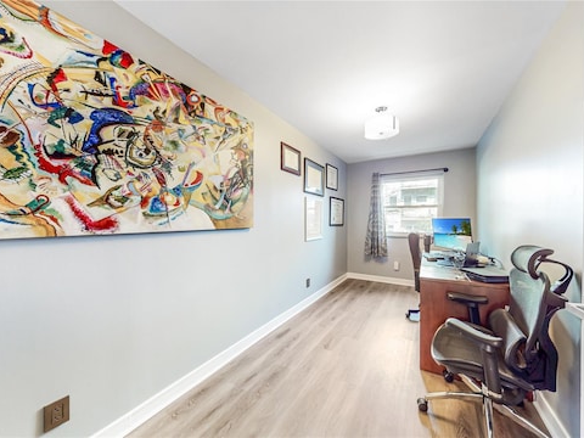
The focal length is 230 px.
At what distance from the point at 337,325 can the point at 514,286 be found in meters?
1.70

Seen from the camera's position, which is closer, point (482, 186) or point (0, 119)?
point (0, 119)

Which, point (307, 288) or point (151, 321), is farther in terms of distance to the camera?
point (307, 288)

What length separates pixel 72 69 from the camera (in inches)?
49.7

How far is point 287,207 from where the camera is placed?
2751 millimetres

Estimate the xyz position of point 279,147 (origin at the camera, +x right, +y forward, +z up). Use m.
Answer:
(-0.09, 2.63, 0.79)

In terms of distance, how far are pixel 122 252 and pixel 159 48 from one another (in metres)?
1.27

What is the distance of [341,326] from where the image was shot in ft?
8.11

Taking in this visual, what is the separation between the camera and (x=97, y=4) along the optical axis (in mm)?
1370

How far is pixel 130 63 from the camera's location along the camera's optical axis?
57.2 inches

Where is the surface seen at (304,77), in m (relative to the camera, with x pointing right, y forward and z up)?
(0.14, 1.90, 1.15)

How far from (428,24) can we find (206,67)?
1549mm

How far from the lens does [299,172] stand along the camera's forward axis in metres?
2.96

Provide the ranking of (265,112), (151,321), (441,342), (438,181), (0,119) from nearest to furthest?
(0,119) < (441,342) < (151,321) < (265,112) < (438,181)

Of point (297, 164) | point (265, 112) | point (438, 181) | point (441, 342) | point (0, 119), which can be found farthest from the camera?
point (438, 181)

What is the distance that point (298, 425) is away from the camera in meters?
1.36

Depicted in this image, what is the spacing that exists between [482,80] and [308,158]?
1983 millimetres

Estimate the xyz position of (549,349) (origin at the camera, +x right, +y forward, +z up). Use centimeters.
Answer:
(125, 93, -63)

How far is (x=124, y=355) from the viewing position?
1.47m

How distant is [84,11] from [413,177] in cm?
395

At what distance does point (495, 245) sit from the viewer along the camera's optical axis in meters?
2.22

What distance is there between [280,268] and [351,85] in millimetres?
1920
